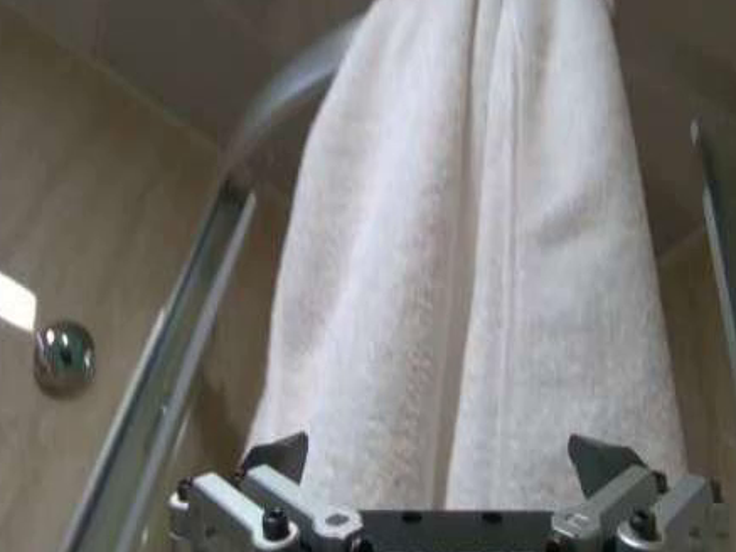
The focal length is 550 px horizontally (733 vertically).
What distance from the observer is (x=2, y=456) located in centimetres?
86.9

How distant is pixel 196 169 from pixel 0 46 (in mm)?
379

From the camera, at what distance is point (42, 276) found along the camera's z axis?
971 millimetres

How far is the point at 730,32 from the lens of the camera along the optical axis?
787mm

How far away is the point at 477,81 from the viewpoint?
0.42 meters

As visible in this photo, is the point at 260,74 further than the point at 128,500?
Yes

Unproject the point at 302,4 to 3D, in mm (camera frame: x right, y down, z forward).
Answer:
(-109, -353, 951)

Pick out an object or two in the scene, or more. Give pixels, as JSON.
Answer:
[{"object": "white towel", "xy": [465, 244]}]

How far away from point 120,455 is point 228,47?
2.185 feet

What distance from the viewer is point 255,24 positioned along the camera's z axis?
1.00 m

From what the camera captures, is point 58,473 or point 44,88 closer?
point 58,473

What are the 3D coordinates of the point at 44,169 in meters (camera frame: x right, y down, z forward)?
(-0.580, -0.146, 1.034)

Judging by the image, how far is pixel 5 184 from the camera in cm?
99.5

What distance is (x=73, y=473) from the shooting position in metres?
0.90

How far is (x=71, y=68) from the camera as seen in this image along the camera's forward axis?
1126 millimetres

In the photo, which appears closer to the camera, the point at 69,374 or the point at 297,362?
the point at 297,362

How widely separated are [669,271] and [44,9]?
1.27m

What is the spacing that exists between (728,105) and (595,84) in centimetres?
20.8
